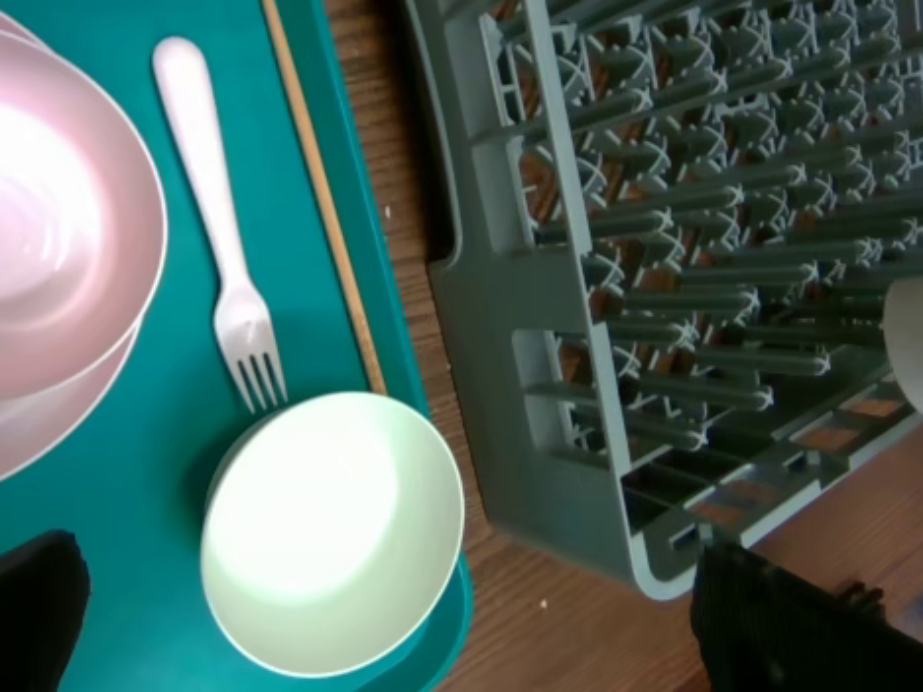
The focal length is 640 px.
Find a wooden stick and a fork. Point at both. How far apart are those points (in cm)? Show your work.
Wooden stick: pixel (300, 111), depth ≈ 29.0 cm
Fork: pixel (243, 319), depth ≈ 28.0 cm
Gap across the image ≈ 9.8 cm
Depth gap = 29.0 − 28.0 = 1.0 cm
Distance = √(gap across the image² + depth gap²) = √(9.8² + 1.0²) = 9.9 cm
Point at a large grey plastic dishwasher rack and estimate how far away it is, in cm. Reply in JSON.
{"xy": [719, 142], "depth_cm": 37.7}
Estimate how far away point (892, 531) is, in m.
0.554
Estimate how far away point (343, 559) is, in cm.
30.8
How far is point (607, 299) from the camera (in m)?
0.376
